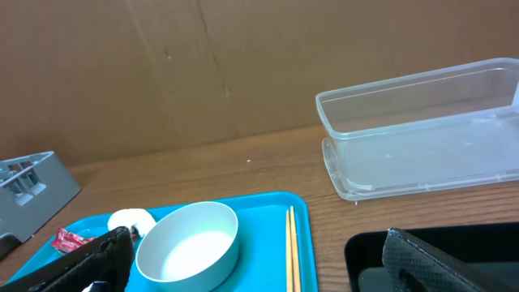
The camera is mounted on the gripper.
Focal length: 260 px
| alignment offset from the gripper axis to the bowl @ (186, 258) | Left 0.09 m, then down 0.20 m. |
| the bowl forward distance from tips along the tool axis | 0.17 m. |
